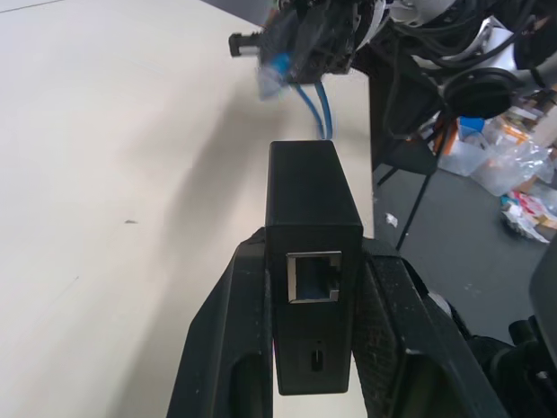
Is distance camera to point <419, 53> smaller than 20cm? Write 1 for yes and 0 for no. 0
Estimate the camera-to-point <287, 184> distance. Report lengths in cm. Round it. 9cm
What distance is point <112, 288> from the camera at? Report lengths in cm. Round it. 18cm
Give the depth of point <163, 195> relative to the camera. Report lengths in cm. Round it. 23cm
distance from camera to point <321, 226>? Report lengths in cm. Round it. 7cm
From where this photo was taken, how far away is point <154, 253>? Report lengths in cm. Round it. 20cm
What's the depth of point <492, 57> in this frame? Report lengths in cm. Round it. 35cm
